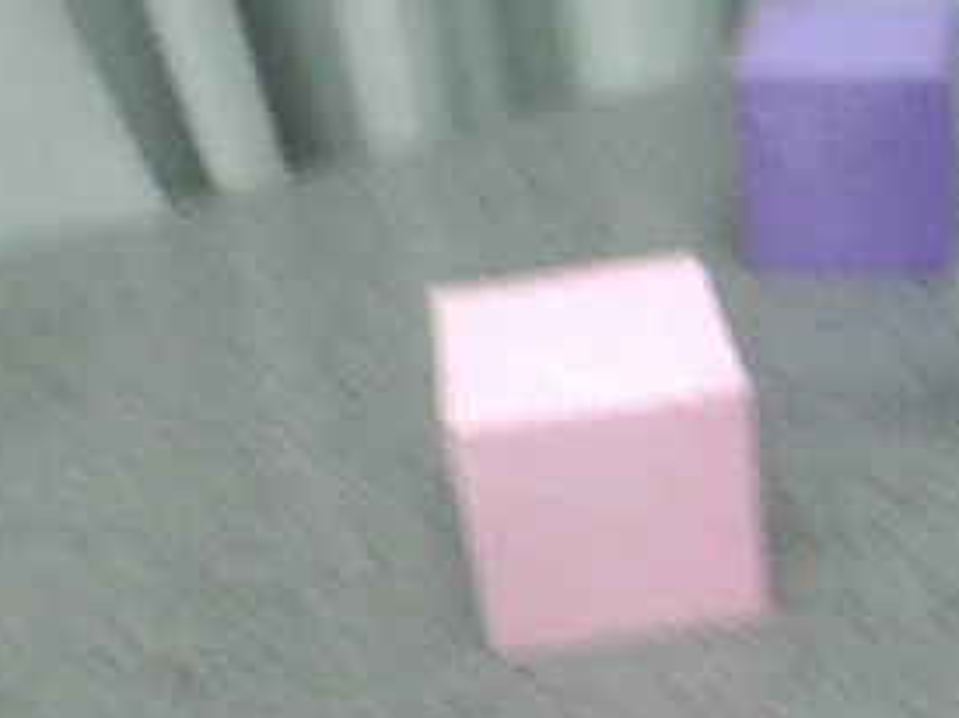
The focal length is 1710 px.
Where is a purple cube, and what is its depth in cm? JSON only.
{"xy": [848, 78], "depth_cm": 47.3}
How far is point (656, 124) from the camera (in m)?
0.612
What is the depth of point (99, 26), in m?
0.567
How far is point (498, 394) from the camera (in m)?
0.354
